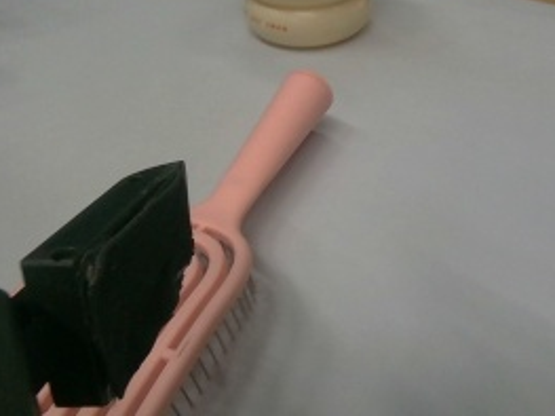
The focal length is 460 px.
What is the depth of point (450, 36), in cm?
36.3
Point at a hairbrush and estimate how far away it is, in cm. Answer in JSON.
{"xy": [216, 294], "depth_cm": 16.5}
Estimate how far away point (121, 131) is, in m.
0.282
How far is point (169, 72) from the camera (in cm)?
33.5
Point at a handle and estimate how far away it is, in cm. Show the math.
Pixel: (302, 100)
Opposite edges: (249, 139), (284, 163)
Size in pixels = √((284 − 249)² + (163 − 139)²) = 42 px
True size ≈ 2.1 cm
Depth = focal length × true size / size in pixels = 460 × 2.1 / 42 = 23.0 cm
